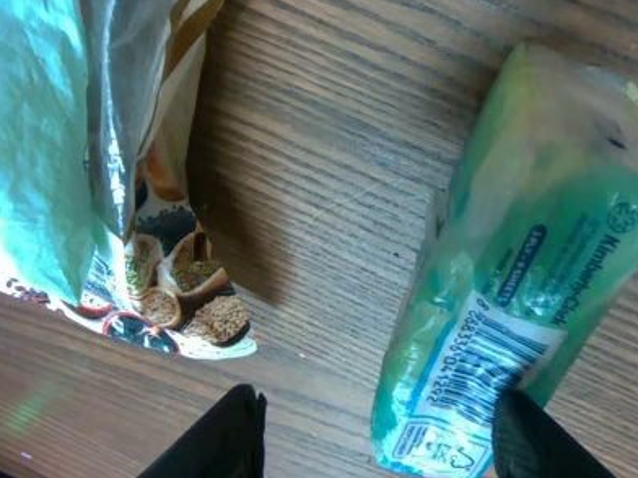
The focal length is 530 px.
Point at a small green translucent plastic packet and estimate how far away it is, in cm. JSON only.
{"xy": [555, 208], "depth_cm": 7.3}
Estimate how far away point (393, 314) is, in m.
0.156
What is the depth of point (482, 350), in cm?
8.7
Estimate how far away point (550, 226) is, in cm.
7.5
